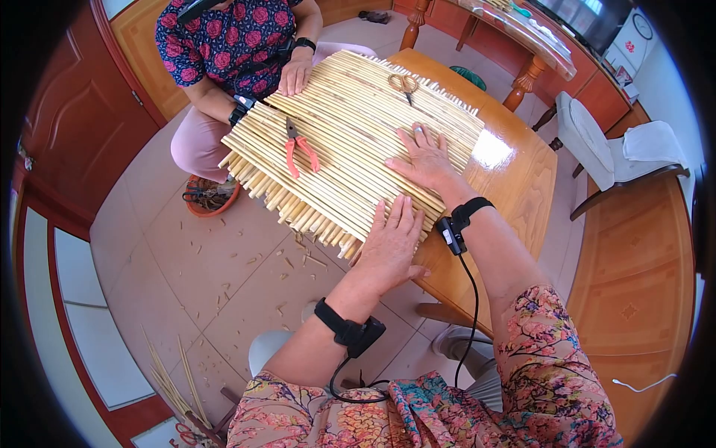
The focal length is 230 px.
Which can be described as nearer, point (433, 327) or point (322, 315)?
point (322, 315)

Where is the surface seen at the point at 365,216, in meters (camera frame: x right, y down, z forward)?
(0.010, -0.008, 0.379)

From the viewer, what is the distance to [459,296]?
36.8 centimetres

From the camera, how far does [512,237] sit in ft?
0.833

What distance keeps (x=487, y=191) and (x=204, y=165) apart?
71.3cm

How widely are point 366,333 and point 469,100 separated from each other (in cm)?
64.1

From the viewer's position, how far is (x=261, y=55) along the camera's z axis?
0.458 metres

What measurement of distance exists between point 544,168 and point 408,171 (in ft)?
1.568

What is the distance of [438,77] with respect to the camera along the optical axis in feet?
1.833

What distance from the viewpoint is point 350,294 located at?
0.290 m

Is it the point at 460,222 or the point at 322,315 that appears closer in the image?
the point at 322,315

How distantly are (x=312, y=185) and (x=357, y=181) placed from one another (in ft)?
0.258

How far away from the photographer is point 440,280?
375mm

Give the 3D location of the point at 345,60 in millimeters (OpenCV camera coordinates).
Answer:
(-38, -445, 522)

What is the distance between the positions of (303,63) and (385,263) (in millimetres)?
507

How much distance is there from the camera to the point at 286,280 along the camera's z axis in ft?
2.572

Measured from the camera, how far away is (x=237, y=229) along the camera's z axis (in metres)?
0.814

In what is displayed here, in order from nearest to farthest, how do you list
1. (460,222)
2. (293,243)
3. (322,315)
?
1. (322,315)
2. (460,222)
3. (293,243)

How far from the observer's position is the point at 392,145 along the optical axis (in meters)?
0.430

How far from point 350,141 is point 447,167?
19.0 cm

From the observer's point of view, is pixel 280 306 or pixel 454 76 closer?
pixel 454 76

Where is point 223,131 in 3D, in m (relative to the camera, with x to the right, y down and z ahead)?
(-0.382, -0.250, 0.525)

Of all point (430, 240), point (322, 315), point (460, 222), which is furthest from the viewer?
point (430, 240)
